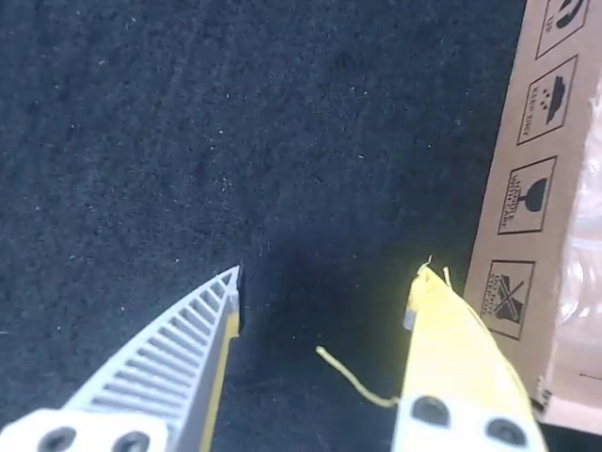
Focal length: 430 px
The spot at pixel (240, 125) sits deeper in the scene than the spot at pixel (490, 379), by 71 millimeters.
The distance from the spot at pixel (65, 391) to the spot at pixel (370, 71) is 156 millimeters.
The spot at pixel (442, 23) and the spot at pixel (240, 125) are 89 millimeters apart.
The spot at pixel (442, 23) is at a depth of 167 millimeters.
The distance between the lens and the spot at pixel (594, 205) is 165 millimeters.
